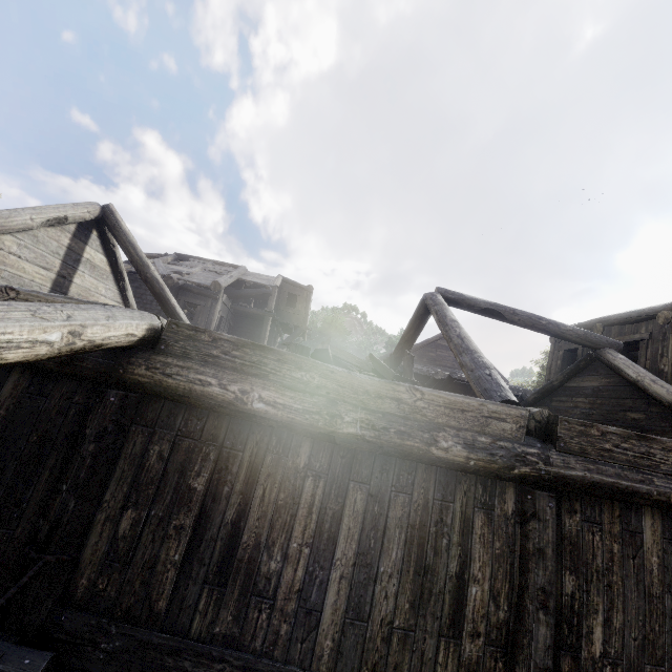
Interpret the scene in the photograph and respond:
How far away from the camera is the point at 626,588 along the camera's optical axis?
364 centimetres

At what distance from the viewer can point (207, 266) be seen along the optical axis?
2114 cm

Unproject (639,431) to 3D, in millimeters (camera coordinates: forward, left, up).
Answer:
(7324, -6626, -2071)

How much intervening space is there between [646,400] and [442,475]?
265 inches

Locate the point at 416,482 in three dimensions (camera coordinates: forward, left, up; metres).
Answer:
(3.72, -0.89, -1.62)

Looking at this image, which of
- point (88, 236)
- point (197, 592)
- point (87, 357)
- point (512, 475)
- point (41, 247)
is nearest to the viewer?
point (197, 592)

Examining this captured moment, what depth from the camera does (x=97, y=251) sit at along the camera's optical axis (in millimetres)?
9266

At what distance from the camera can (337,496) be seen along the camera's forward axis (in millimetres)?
3607

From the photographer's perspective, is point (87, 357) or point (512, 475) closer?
point (87, 357)

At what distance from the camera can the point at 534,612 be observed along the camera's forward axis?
133 inches

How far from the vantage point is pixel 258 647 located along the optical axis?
3.21 m

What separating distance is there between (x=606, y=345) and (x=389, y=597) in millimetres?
8929

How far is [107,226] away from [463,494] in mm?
10241

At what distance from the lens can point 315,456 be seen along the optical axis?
368cm

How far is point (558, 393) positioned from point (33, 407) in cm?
1185

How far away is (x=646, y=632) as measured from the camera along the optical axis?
3568 millimetres

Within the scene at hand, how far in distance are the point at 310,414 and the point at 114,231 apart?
855 cm

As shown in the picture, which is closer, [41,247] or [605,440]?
[605,440]

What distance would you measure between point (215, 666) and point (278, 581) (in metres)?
0.85

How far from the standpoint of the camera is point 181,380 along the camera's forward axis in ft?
11.6

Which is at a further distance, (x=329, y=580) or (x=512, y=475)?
(x=512, y=475)

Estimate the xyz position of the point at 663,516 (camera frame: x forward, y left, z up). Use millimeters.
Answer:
(3846, -3744, -2061)

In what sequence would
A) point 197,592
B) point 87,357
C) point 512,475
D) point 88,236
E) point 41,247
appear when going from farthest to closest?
point 88,236 > point 41,247 > point 512,475 > point 87,357 > point 197,592
